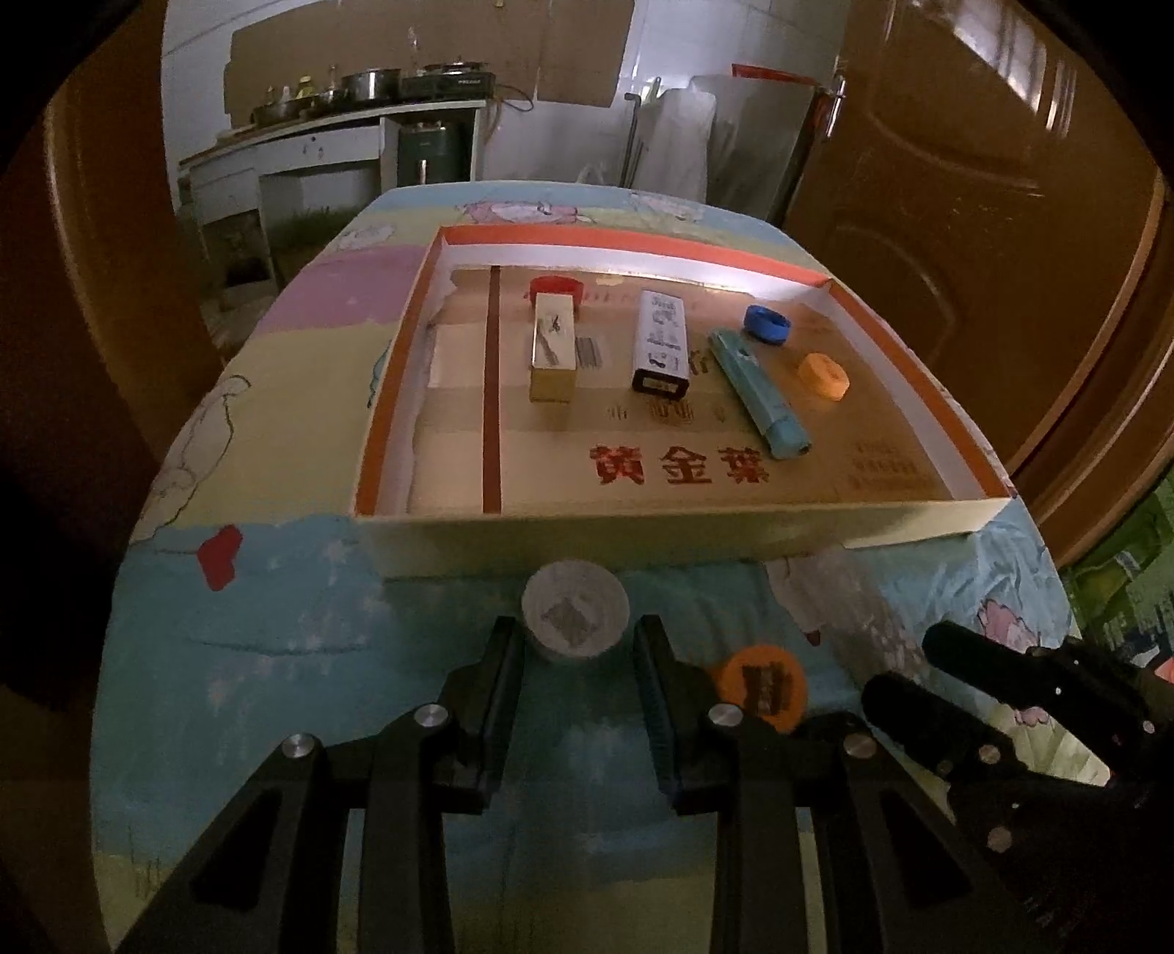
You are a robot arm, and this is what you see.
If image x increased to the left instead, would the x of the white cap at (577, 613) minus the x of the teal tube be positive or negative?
positive
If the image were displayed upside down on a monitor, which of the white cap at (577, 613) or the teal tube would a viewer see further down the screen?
the teal tube
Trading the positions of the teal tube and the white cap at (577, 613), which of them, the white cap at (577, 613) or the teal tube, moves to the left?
the teal tube
